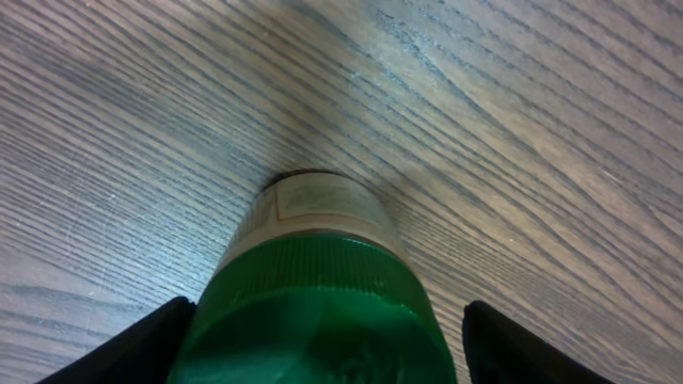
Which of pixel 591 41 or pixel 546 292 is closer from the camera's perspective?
pixel 591 41

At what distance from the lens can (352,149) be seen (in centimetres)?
14.4

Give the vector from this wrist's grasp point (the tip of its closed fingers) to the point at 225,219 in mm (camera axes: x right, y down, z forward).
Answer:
(-49, -22, 56)

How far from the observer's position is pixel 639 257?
0.169 metres

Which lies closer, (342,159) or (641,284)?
(342,159)

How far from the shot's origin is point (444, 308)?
0.563ft

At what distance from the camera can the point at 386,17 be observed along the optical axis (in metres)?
0.129

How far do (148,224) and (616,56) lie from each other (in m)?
0.207

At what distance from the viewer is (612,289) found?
174mm

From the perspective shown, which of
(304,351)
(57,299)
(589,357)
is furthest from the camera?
(589,357)

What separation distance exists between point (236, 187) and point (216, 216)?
1.6 centimetres

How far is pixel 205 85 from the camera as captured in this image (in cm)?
13.3

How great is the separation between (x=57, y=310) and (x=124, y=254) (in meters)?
0.047

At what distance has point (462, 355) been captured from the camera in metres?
0.182

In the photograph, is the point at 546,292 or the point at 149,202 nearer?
the point at 149,202

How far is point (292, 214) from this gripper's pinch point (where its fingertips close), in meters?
0.031

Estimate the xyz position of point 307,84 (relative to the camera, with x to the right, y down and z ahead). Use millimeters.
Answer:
(-12, -41, 135)

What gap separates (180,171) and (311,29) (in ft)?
0.253

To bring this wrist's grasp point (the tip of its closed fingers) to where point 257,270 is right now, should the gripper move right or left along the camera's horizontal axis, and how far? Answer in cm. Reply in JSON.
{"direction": "left", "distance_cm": 1.7}

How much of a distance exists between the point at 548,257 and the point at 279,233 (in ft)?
0.466

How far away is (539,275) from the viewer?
0.169 m

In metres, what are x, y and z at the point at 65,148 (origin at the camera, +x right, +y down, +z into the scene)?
(-0.110, -0.017, 0.138)

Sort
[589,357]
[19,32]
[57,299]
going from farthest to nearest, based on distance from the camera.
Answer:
[589,357] > [57,299] > [19,32]

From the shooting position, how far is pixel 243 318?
65mm

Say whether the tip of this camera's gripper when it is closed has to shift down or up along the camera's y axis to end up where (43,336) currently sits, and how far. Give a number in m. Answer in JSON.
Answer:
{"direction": "down", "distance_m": 0.035}

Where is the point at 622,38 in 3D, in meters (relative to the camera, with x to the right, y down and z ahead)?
(0.113, -0.060, 0.136)
